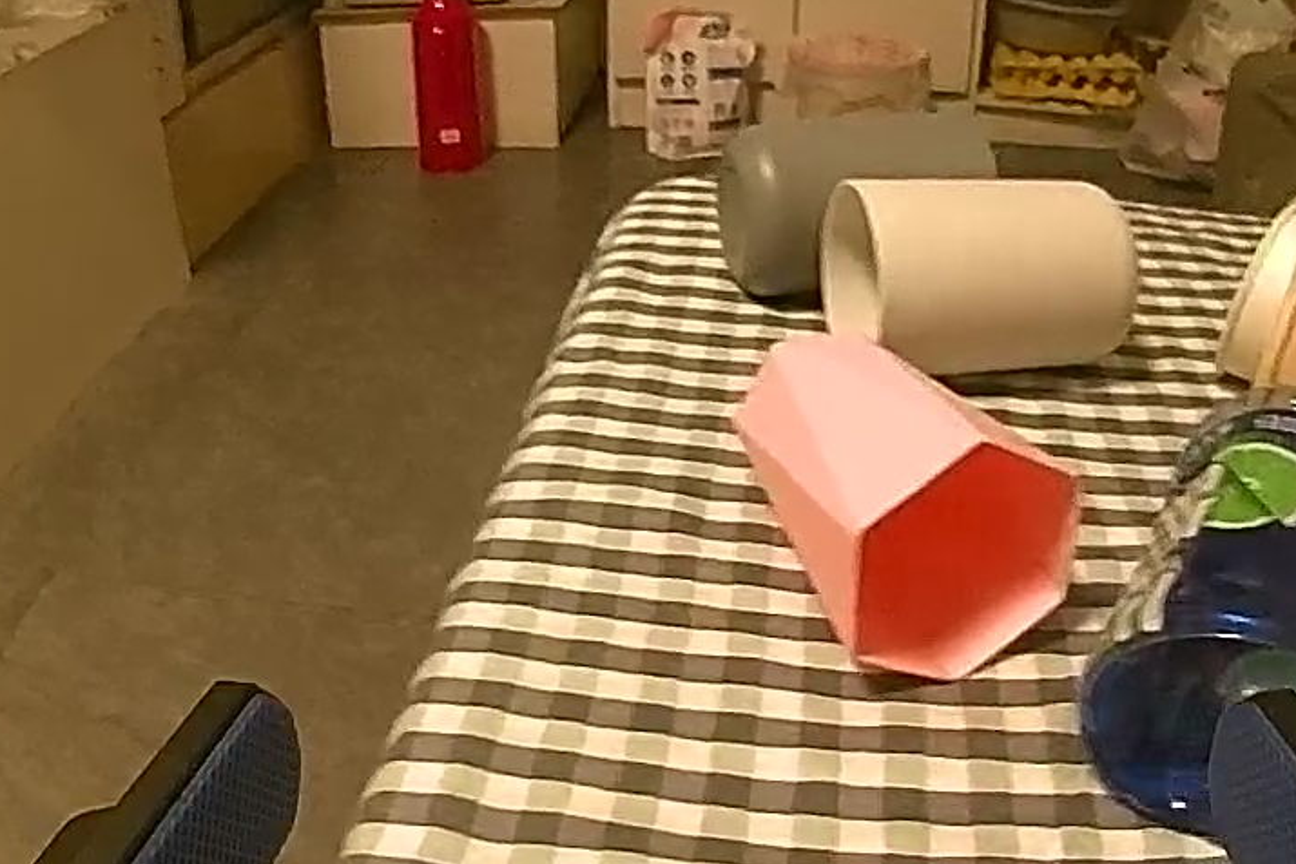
Tapping the white cup on its right edge sends it which way, toward the centre or away from the centre of the image? toward the centre
If this photo were printed and then turned round through a half circle, which side would the white cup be on, left or right? left
